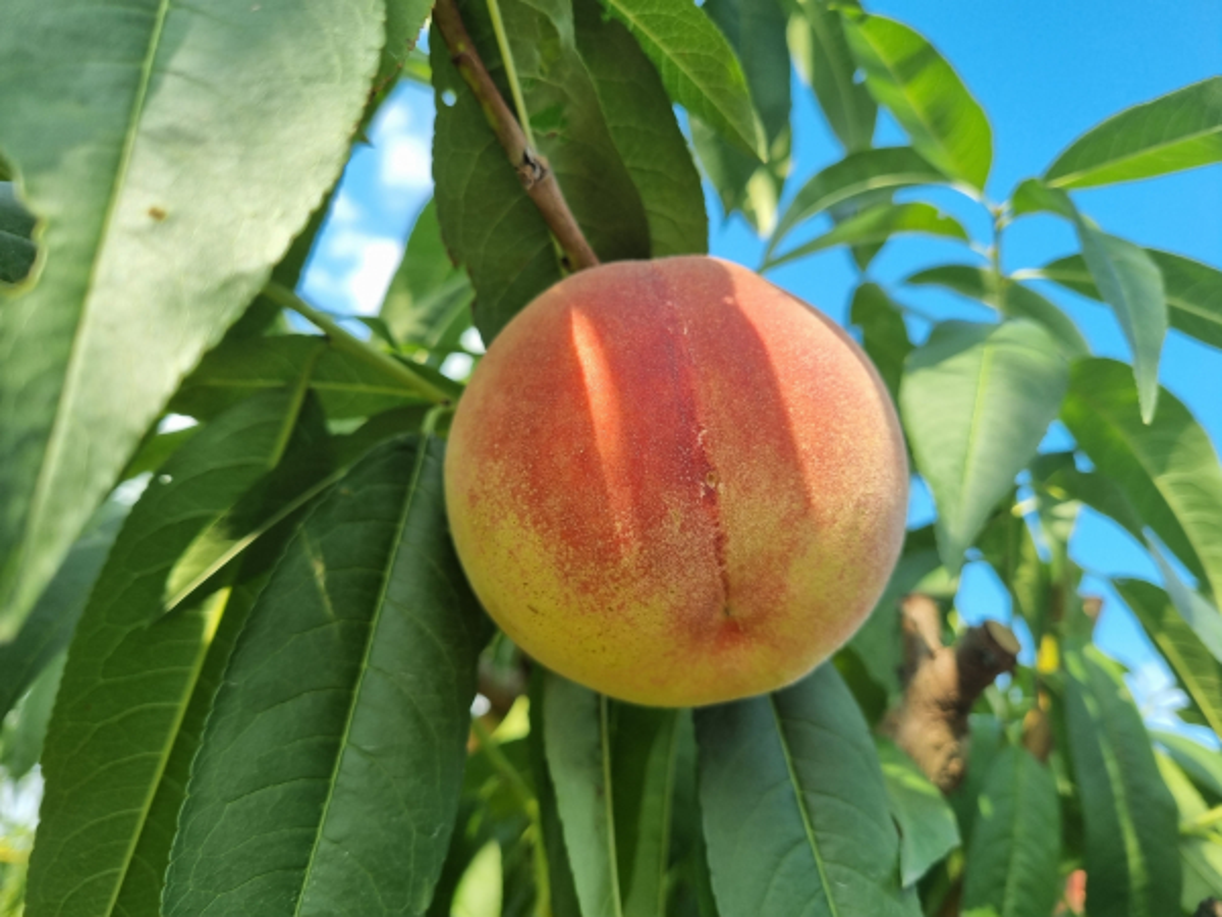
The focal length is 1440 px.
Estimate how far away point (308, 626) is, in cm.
24.6
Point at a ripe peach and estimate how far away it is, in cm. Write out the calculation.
Position in the image: (675, 481)
Edge pixels: (463, 400), (891, 563)
Size in the image = √((891 − 463)² + (563 − 400)²) = 458 px
Actual size ≈ 7.4 cm
Distance from the camera = focal length × actual size / size in the image = 1440 × 7.4 / 458 = 23.3 cm
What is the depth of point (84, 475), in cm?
15.5
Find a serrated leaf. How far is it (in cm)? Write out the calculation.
Position in the image: (282, 369)
Edge pixels: (190, 375), (430, 380)
Size in the image = √((430 − 190)² + (380 − 375)²) = 240 px
Actual size ≈ 5.0 cm
Distance from the camera = focal length × actual size / size in the image = 1440 × 5.0 / 240 = 30.0 cm
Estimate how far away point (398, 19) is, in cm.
20.6
